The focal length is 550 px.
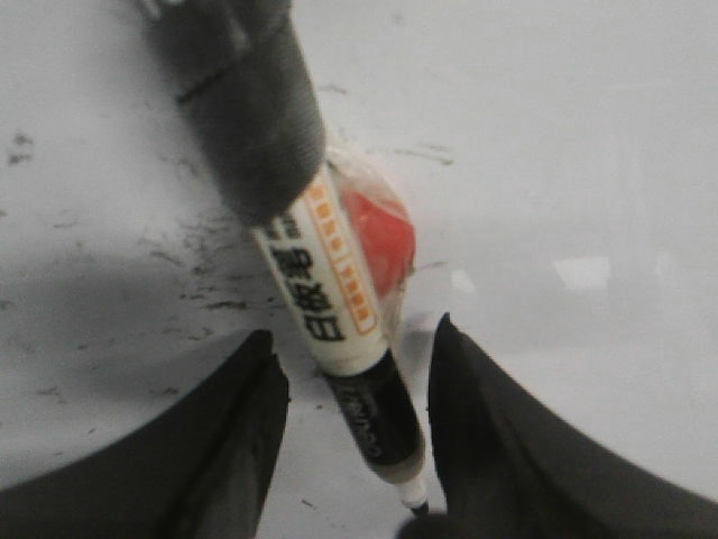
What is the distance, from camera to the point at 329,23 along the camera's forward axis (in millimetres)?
93

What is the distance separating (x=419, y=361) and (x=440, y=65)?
2.90 inches

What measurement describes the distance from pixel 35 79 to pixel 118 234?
0.106 feet

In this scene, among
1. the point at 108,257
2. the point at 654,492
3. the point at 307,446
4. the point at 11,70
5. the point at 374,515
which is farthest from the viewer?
the point at 374,515

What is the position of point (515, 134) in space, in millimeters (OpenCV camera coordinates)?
(30, -21, 106)

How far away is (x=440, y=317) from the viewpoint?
131 millimetres

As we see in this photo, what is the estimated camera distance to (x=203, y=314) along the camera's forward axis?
12.7 centimetres

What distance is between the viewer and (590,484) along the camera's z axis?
0.067 metres

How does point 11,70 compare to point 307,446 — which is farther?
point 307,446

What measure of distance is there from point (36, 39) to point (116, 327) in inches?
2.51

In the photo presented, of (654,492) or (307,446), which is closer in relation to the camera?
(654,492)

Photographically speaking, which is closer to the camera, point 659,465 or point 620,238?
point 620,238

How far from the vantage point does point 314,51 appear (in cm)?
9.5

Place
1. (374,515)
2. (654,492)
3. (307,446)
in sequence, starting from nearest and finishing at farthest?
(654,492) < (307,446) < (374,515)

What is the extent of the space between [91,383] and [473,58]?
0.381 feet

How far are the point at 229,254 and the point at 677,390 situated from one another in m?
0.125

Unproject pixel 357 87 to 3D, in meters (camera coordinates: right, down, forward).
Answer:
(0.000, -0.028, 0.099)

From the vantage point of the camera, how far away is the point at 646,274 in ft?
0.418

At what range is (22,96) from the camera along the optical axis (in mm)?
97

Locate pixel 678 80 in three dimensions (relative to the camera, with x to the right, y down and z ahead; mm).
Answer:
(58, -30, 102)

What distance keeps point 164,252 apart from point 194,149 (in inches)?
0.99

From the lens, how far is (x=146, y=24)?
9.1 centimetres

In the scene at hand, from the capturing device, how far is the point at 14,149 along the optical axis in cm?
10.2
